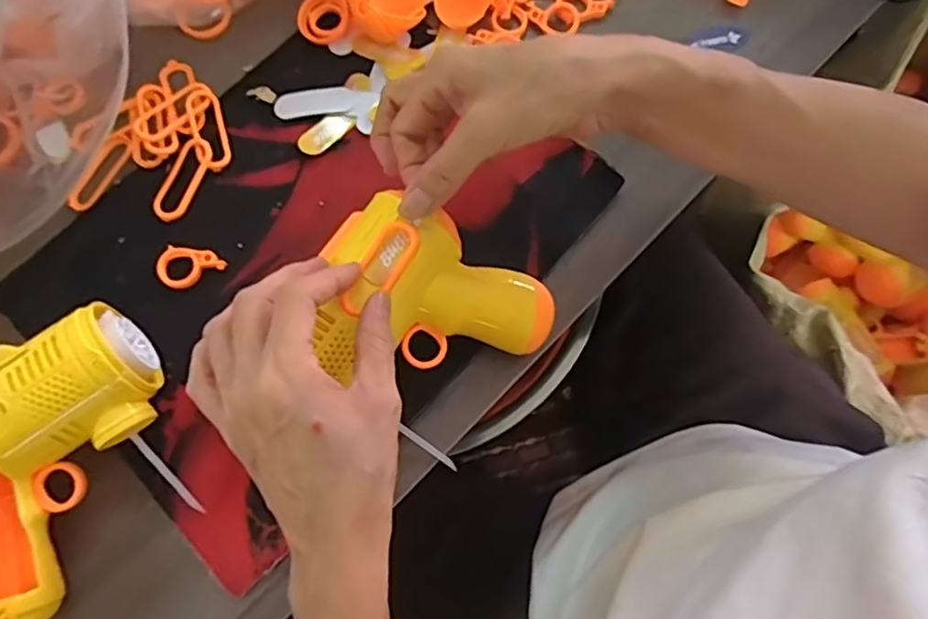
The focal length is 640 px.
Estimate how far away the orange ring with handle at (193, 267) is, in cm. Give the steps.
Opposite edges: (157, 260), (226, 269)
Real span ~ 4.1 cm
Span in pixels = sqrt((226 - 157)**2 + (269 - 260)**2) = 70 px
Depth = focal length * real span / span in pixels = 640 * 4.1 / 70 = 37.5 cm
